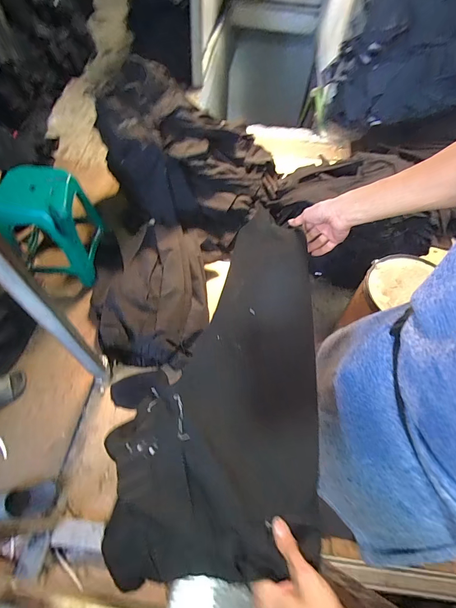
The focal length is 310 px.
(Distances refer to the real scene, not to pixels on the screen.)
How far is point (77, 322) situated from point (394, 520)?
1.432m

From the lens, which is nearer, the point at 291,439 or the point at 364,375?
the point at 364,375

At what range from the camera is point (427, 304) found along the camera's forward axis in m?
0.319

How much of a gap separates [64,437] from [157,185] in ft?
4.270

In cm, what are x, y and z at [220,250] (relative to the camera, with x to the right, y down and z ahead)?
(-4.1, -30.3, 176.6)

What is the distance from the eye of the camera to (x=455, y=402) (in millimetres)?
247

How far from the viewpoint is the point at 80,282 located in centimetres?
161.8

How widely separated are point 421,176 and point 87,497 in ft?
4.494

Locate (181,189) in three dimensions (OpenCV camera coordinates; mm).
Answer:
(-256, -636, 1724)

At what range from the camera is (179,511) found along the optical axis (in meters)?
0.371

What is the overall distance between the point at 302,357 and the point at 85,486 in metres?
1.096

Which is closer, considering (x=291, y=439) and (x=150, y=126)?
(x=291, y=439)

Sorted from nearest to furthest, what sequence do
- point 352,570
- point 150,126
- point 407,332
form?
point 407,332
point 352,570
point 150,126

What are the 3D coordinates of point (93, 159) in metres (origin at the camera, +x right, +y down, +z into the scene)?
(-0.957, -1.029, 2.206)

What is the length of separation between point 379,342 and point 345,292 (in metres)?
1.318

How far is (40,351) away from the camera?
1.437 m

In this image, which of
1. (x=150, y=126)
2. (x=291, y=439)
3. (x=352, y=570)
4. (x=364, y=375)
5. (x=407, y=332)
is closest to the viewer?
(x=407, y=332)

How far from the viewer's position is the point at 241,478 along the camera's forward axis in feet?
1.322

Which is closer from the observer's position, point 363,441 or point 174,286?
point 363,441

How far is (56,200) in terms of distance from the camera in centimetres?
135.3

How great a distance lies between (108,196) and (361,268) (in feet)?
5.351

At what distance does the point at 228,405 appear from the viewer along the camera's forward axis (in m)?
0.462

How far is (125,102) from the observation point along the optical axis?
1.512 meters
